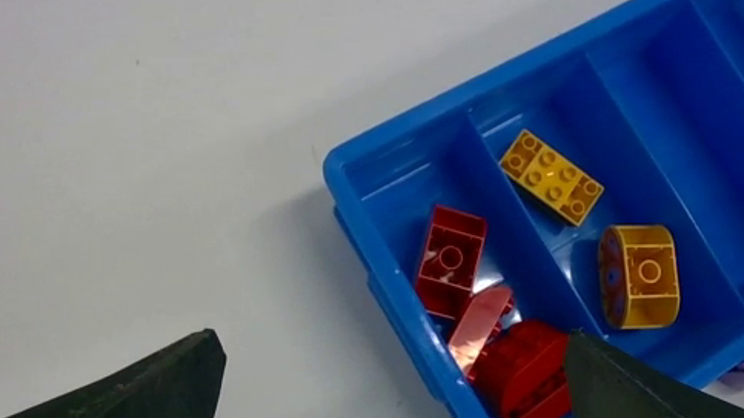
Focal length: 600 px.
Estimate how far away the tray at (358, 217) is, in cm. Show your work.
Actual size ~ 19.5 cm
Edges: (571, 29), (738, 359)
Size in the image = sqrt((738 - 571)**2 + (359 - 29)**2) = 370 px
Distance = focal length * actual size / size in the image = 600 * 19.5 / 370 = 31.6 cm
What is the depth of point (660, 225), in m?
0.36
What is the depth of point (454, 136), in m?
0.35
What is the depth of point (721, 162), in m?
0.40
